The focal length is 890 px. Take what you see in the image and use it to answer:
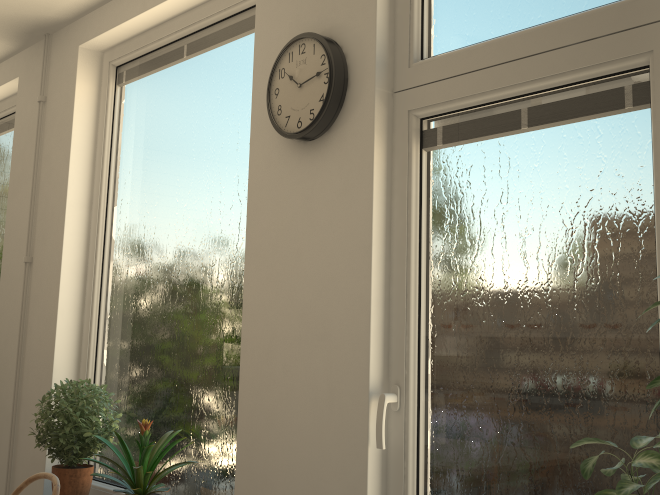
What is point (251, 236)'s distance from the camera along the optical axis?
10.6ft

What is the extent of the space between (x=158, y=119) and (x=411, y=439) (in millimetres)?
2186

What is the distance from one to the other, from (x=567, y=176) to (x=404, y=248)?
60 centimetres

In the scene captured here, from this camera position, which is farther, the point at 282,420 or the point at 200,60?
the point at 200,60

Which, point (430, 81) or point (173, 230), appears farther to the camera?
point (173, 230)

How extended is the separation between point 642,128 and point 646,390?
25.4 inches

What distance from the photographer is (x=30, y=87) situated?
4.98 m

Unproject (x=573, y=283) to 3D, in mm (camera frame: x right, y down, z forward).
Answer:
(637, 94, 2316)

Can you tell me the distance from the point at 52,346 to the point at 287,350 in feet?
6.06

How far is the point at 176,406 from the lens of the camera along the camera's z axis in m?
3.83

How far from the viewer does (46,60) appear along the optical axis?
480 cm

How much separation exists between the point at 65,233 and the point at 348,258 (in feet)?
7.00

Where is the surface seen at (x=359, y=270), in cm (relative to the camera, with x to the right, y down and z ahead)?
(9, 7, 277)

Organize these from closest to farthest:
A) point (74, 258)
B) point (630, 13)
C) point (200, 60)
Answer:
point (630, 13), point (200, 60), point (74, 258)

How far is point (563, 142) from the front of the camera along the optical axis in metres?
2.38

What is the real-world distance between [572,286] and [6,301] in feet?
11.6

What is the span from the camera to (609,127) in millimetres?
2271

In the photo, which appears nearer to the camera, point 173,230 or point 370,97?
point 370,97

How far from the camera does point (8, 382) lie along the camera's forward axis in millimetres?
4759

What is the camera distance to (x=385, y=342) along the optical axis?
275 cm

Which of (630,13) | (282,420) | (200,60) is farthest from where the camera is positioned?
(200,60)

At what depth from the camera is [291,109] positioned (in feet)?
9.84

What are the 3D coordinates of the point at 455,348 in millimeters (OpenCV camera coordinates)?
(367, 294, 2604)
